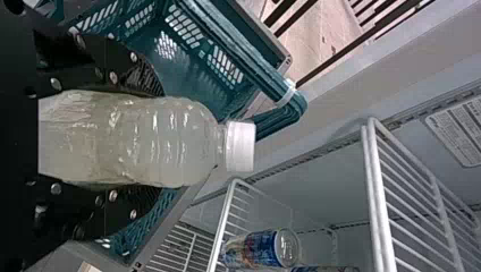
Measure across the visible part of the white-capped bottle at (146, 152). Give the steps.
Real size ≈ 5.0 cm
Edge pixels: (146, 183), (147, 97)
Size in the image = sqrt((147 - 146)^2 + (183 - 97)^2) = 86 px
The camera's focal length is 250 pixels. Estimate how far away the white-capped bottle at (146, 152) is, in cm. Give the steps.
Depth = focal length * real size / size in the image = 250 * 5.0 / 86 = 14.5 cm
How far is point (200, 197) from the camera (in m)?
0.605
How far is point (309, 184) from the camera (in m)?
0.463
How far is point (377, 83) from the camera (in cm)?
26.5
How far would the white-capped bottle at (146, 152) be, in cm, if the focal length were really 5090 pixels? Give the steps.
Depth = focal length * real size / size in the image = 5090 * 5.0 / 86 = 295.9 cm
